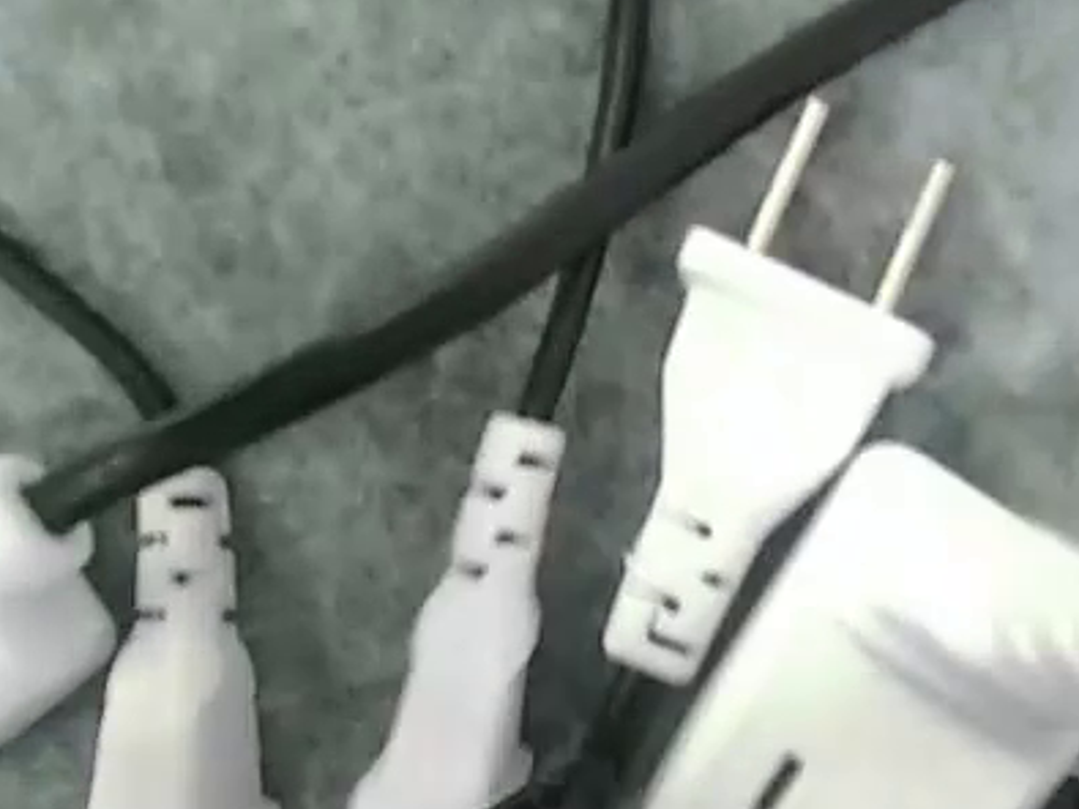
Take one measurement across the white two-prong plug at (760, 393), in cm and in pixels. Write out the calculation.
Actual size ≈ 2.1 cm
Edges: (663, 375), (875, 416)
Apparent size = √((875 - 663)² + (416 - 375)²) = 216 px
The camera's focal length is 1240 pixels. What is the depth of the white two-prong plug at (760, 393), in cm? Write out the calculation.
Depth = focal length · actual size / apparent size = 1240 · 2.1 / 216 = 12.1 cm
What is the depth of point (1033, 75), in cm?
12.7
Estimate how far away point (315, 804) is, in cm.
14.1
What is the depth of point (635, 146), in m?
0.125
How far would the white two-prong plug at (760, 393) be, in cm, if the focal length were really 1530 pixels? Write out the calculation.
Depth = focal length · actual size / apparent size = 1530 · 2.1 / 216 = 14.9 cm
